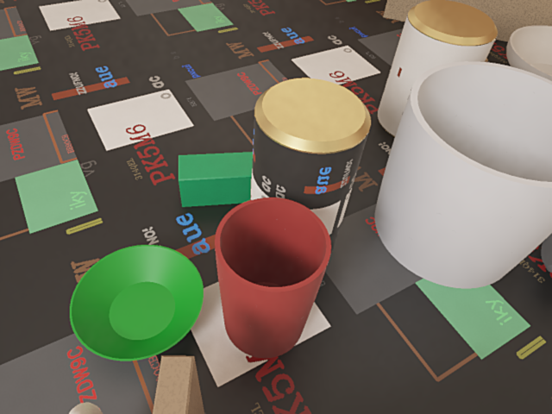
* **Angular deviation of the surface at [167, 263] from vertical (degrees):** 49
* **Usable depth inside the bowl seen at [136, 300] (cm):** 1.6
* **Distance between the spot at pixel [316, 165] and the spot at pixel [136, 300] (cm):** 15.1
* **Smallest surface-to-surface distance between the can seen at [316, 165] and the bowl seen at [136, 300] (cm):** 4.7
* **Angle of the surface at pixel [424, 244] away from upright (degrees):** 4
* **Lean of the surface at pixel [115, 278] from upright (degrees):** 49
